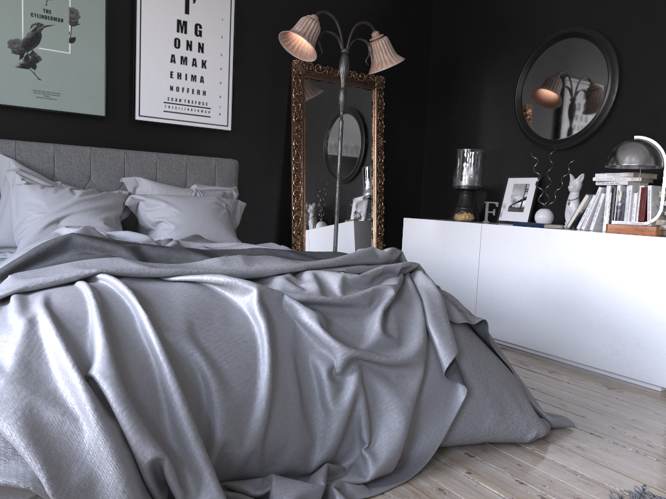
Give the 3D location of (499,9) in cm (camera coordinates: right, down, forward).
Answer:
(145, -219, 501)

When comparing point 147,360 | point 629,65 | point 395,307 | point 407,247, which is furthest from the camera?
point 407,247

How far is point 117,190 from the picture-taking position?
4079 millimetres

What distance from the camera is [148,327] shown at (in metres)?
1.80

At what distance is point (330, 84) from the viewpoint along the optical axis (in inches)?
203

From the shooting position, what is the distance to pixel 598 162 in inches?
167

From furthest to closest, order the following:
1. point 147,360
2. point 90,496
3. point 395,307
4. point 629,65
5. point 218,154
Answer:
point 218,154 → point 629,65 → point 395,307 → point 147,360 → point 90,496

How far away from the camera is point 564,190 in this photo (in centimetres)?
450

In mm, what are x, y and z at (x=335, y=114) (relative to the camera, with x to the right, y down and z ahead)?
(20, -1322, 5182)

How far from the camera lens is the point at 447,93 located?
5562mm

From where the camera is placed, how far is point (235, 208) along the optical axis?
4297mm

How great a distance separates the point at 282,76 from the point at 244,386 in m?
3.64

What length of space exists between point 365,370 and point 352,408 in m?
0.16

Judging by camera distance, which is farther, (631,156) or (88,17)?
(88,17)

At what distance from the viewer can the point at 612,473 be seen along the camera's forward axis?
2229mm

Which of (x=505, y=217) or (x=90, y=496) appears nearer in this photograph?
(x=90, y=496)

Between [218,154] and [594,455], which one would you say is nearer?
[594,455]

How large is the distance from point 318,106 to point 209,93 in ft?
3.27

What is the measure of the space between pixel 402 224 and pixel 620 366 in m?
2.76

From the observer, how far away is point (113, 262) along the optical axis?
7.21ft

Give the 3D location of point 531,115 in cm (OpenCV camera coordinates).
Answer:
(162, -119, 472)

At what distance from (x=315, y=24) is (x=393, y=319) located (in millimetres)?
2751

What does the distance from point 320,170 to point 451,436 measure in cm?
323
